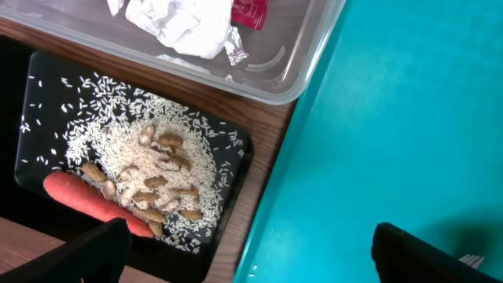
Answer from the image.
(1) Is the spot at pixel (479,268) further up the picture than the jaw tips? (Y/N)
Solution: N.
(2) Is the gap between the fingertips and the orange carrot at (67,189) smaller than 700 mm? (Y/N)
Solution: Y.
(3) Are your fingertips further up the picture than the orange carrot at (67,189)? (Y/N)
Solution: N.
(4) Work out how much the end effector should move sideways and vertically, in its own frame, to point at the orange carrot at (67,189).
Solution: 204 mm to the left; 96 mm down.
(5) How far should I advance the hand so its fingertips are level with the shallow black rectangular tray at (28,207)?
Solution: Approx. 162 mm.
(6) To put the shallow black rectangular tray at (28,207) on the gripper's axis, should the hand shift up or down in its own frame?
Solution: Down.
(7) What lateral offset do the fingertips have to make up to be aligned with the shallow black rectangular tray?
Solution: 264 mm to the left.
